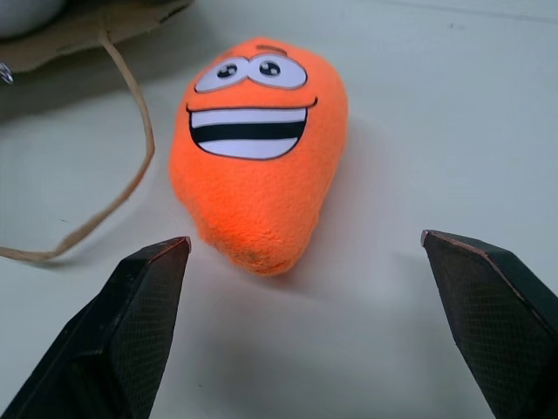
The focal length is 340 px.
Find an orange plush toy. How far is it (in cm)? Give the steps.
Position in the image: (260, 137)
Opposite edges: (177, 124), (331, 180)
Size in the image = sqrt((331 - 177)**2 + (180 - 124)**2) = 164 px
True size ~ 6.1 cm
Distance = focal length * true size / size in the image = 340 * 6.1 / 164 = 12.6 cm
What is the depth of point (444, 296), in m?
0.092
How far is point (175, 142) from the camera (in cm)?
12.8
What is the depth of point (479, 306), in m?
0.075
